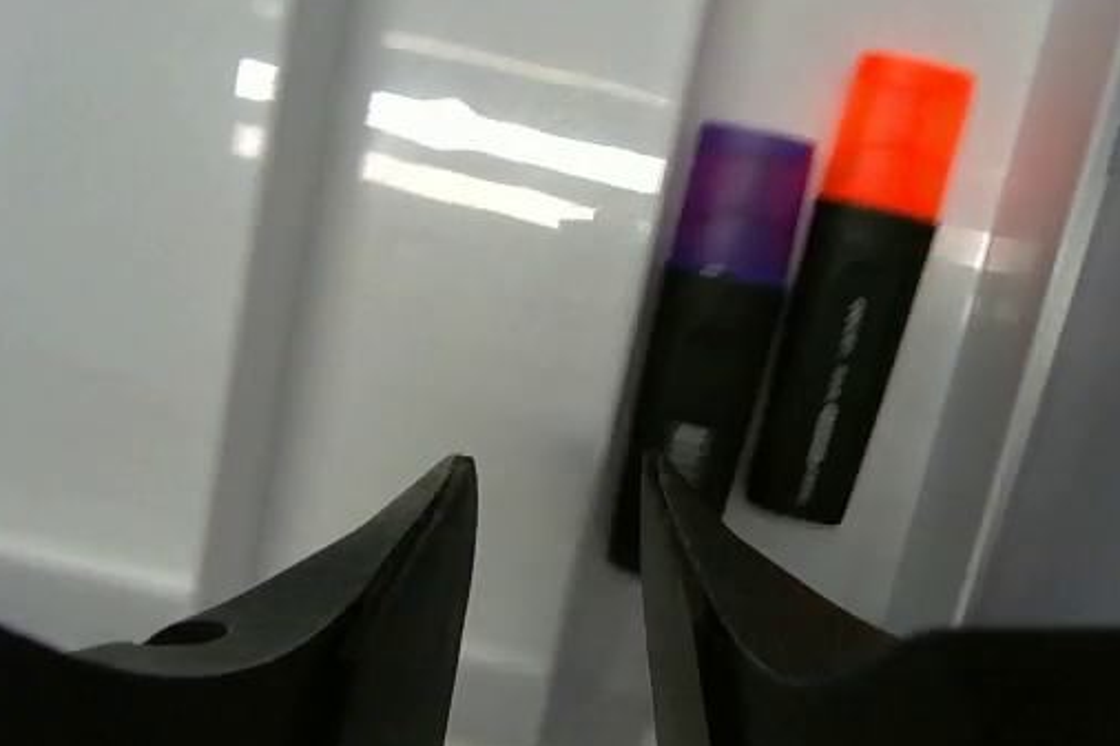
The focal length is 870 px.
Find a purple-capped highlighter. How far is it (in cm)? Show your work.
Pixel: (729, 266)
Edge pixels: (650, 338), (764, 367)
Size in the image = sqrt((764 - 650)**2 + (367 - 338)**2) = 118 px
True size ~ 2.7 cm
Distance = focal length * true size / size in the image = 870 * 2.7 / 118 = 19.9 cm
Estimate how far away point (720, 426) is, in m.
0.20
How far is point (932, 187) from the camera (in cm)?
18.9
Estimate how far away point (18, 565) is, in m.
0.23
